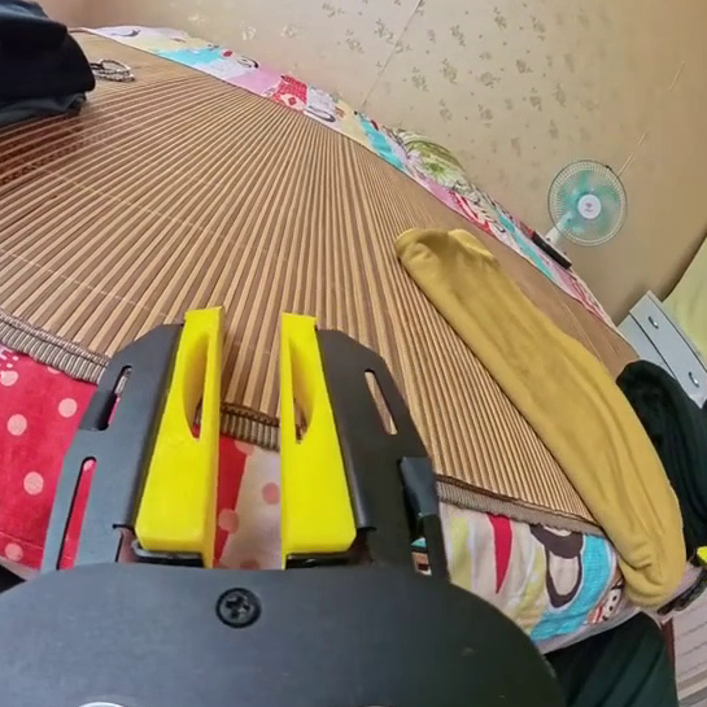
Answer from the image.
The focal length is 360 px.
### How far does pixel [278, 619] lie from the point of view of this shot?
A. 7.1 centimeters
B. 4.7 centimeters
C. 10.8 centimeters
B.

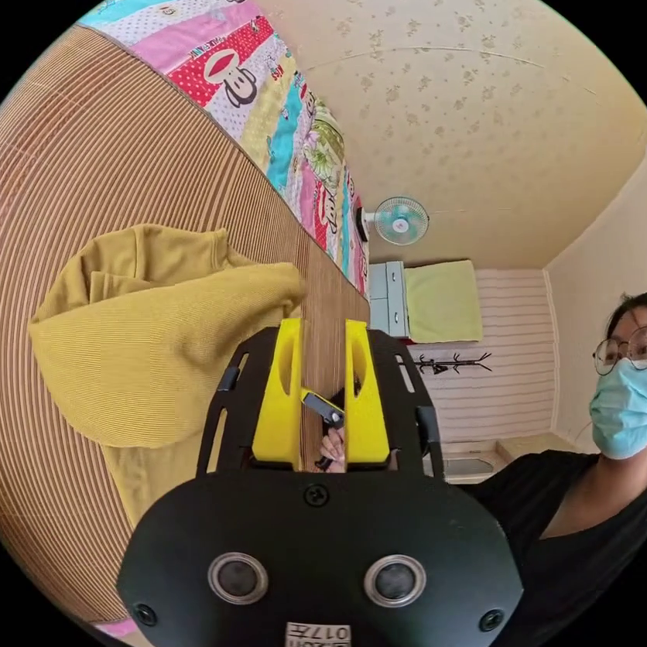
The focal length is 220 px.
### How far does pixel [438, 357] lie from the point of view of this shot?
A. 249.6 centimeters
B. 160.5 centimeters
A.

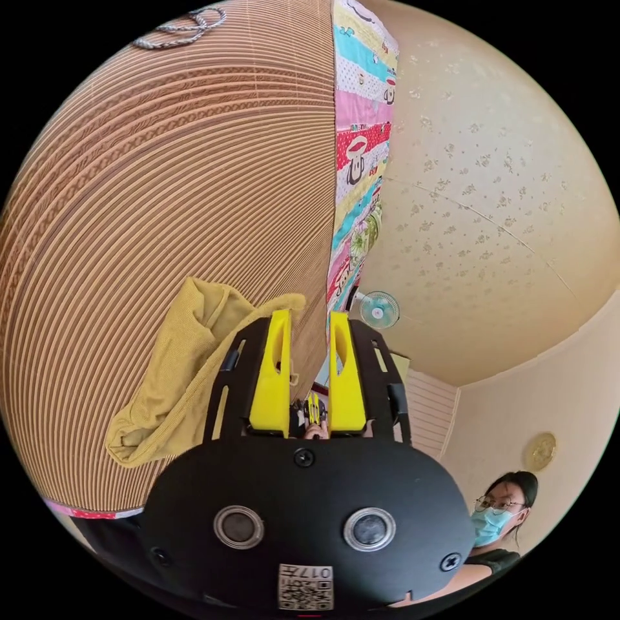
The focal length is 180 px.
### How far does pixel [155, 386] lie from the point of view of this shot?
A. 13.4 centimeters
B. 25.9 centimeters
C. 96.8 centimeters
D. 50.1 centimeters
A.

